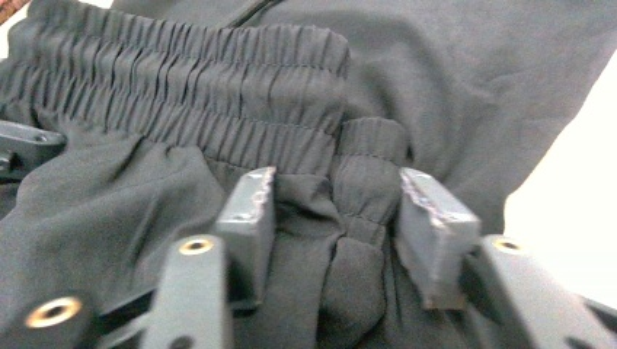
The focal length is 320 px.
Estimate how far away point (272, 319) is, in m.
0.081
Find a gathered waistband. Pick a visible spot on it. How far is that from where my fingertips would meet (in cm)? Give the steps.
Where the fingertips would meet: at (333, 192), depth ≈ 11.2 cm
Gathered waistband: at (219, 109), depth ≈ 12.6 cm
Forward = object depth - fingertip depth = 12.6 - 11.2 = 1.4 cm
Right of the fingertips ≈ -4.4 cm
Down from the fingertips ≈ -3.2 cm
Distance = √(forward² + right² + down²) = √(1.4² + (-4.4)² + (-3.2)²) = 5.6 cm
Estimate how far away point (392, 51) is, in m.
0.143
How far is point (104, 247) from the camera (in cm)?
9.9
